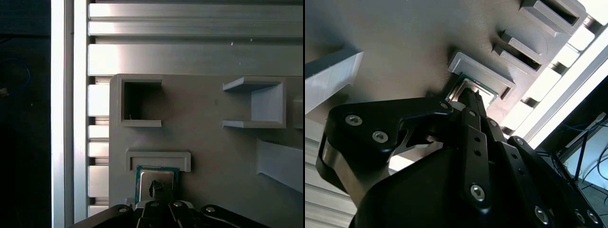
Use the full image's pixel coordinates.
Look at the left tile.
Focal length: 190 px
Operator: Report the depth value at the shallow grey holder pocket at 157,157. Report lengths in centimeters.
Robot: About 16.9 centimeters.
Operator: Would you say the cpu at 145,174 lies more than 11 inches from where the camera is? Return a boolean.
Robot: False
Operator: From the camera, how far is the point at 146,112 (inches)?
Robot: Roughly 7.0 inches from the viewpoint.
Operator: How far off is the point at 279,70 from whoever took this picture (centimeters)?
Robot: About 18.4 centimeters.
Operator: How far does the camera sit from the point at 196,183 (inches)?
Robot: About 7.0 inches from the camera.
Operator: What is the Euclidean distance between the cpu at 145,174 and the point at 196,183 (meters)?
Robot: The distance is about 0.052 meters.
